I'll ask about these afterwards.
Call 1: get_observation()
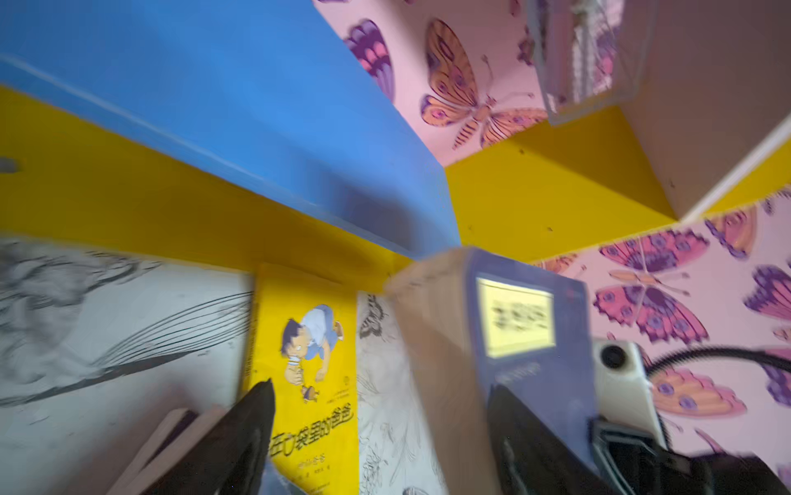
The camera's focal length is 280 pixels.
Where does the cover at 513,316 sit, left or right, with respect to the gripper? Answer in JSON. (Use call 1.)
{"value": "right"}

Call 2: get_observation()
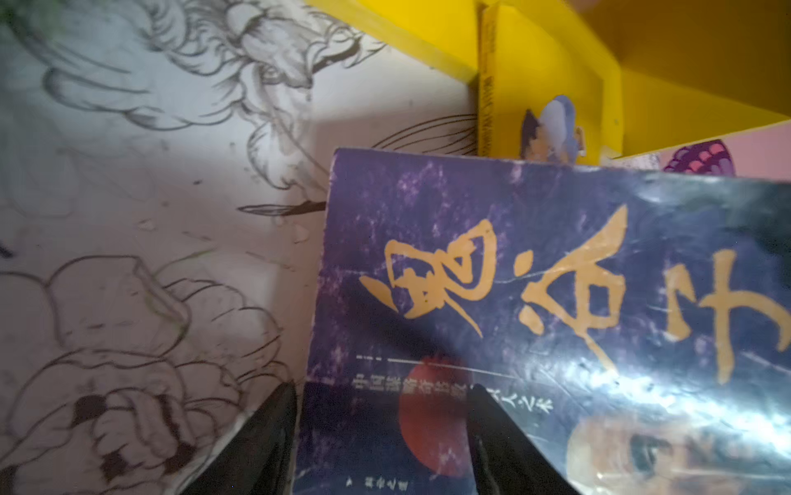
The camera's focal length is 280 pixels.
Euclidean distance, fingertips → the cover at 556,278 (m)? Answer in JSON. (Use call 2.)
{"value_m": 0.072}

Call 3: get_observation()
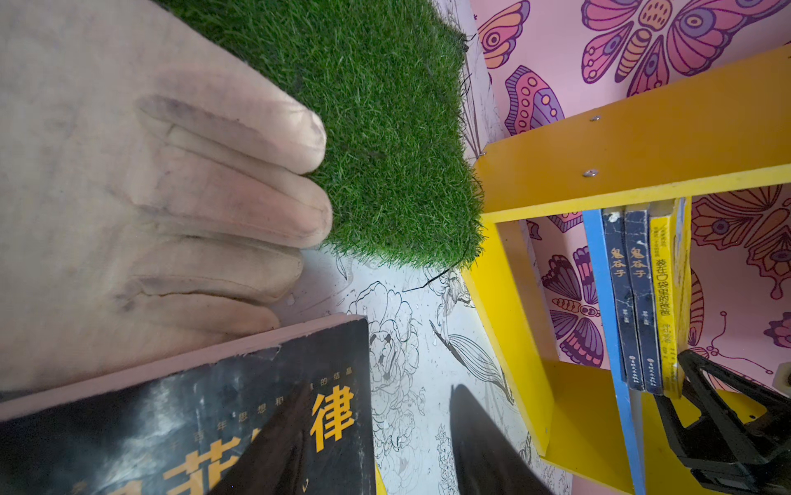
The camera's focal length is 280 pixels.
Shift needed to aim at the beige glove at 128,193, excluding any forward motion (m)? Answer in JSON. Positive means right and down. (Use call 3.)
{"right_m": -0.092, "down_m": -0.057}

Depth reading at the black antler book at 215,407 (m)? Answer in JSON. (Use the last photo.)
{"value_m": 0.113}

